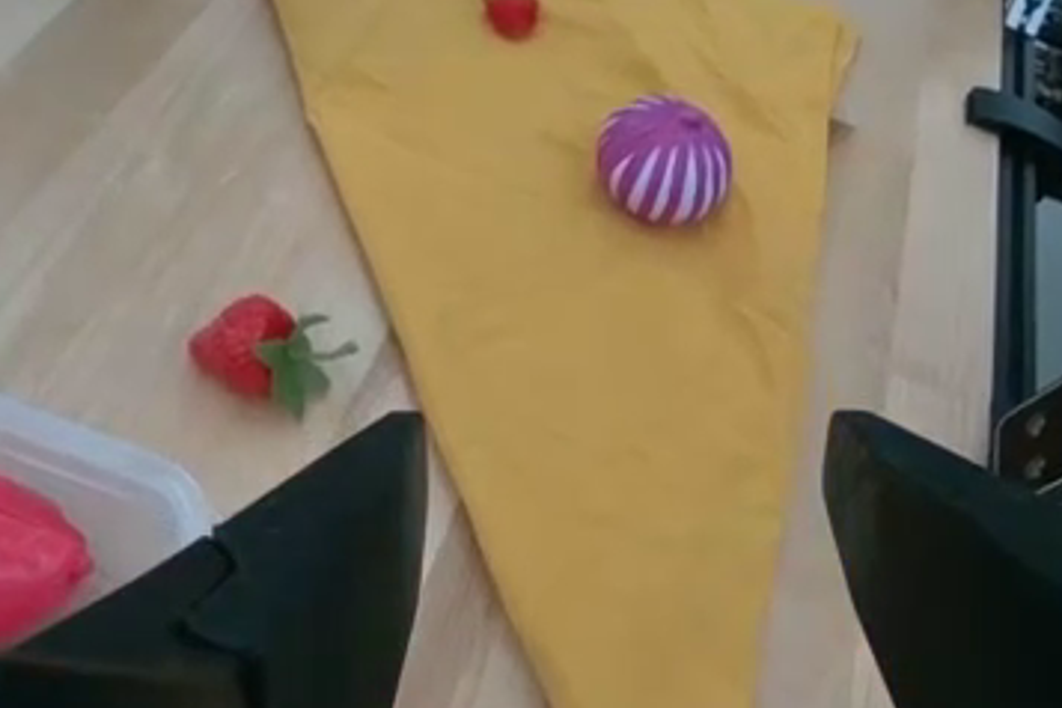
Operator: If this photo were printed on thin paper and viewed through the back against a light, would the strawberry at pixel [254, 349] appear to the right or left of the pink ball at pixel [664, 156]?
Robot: right
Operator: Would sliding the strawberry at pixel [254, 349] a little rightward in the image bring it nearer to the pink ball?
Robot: yes
